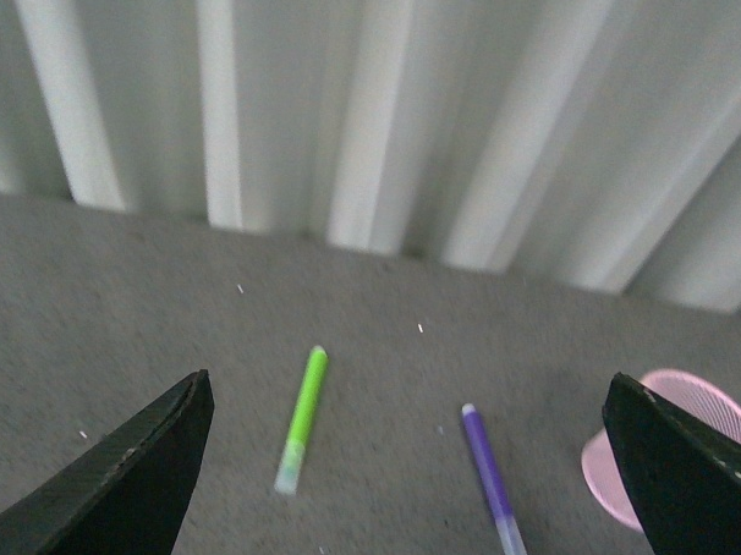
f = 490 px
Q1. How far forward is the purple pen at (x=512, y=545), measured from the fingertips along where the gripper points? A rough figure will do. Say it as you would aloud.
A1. One hundred thirty-eight millimetres

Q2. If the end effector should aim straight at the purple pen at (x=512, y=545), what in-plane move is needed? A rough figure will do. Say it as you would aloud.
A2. Right by one hundred five millimetres and down by two hundred seventy-three millimetres

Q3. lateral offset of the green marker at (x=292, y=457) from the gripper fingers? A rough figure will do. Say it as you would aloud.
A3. Left by sixty millimetres

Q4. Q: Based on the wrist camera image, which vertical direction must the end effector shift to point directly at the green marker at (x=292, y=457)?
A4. Down

